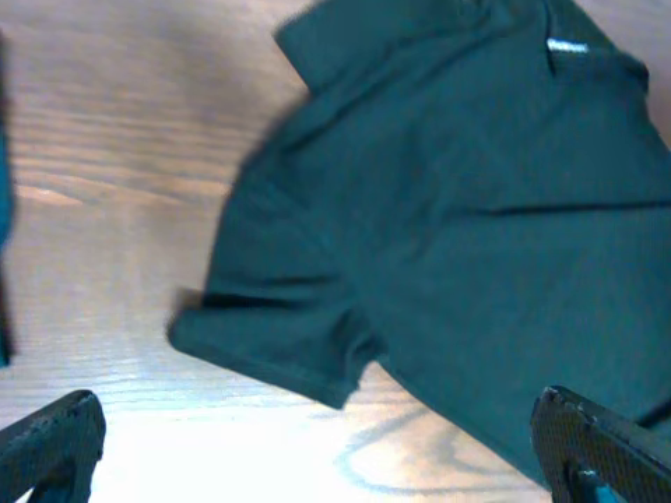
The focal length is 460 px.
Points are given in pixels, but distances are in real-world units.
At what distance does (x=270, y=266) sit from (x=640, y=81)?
486 mm

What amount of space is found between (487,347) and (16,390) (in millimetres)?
380

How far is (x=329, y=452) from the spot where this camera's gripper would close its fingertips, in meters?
0.298

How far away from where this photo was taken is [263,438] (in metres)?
0.350

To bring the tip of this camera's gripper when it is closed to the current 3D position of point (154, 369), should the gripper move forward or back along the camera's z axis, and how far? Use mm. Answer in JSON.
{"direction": "forward", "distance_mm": 238}

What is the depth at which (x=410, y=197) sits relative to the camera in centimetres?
41.9

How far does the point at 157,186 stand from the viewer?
352 mm

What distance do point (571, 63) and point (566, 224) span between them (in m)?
0.184

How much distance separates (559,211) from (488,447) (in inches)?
9.64

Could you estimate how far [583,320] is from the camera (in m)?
0.460

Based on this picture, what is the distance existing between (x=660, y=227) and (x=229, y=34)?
1.625ft

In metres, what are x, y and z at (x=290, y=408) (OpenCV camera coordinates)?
(-0.036, 0.125, 0.360)

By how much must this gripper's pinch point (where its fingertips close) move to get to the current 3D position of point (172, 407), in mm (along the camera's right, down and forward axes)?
(-117, 82, 238)

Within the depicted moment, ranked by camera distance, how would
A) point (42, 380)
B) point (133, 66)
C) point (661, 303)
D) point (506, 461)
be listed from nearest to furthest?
point (42, 380) < point (133, 66) < point (506, 461) < point (661, 303)

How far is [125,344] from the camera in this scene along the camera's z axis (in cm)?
32.9

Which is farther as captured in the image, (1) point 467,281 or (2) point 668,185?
(2) point 668,185

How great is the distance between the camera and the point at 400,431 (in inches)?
15.19

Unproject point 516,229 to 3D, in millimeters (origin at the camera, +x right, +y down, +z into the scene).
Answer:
(177, -21, 451)

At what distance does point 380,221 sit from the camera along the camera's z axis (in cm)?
40.7

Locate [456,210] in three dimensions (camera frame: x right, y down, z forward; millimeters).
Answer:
(114, -39, 433)

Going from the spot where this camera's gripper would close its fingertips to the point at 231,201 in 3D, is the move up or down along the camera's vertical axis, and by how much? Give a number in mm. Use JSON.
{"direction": "up", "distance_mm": 74}

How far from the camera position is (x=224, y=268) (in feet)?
1.177

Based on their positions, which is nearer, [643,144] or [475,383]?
[475,383]

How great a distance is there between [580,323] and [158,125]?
435mm

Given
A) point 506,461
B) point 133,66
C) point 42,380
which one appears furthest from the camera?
point 506,461

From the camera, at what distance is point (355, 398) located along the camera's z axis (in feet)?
1.239

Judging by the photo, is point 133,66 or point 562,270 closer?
point 133,66
